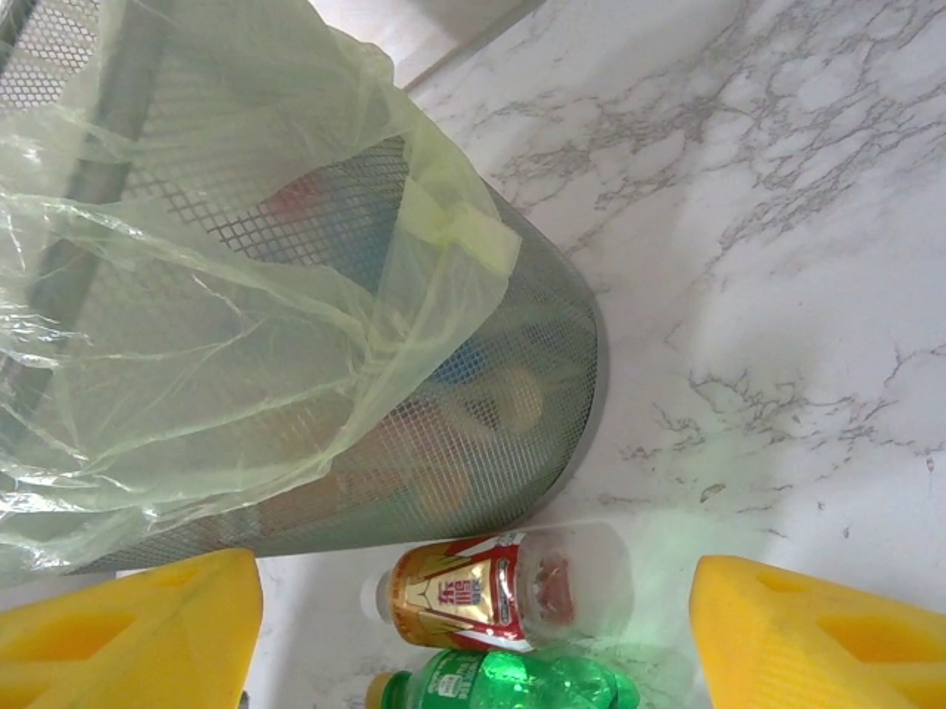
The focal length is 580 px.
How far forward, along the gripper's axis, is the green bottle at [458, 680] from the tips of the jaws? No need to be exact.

13 centimeters

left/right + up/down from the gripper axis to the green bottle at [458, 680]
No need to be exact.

left 1 centimeter, down 20 centimeters

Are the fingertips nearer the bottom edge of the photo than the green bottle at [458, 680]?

no

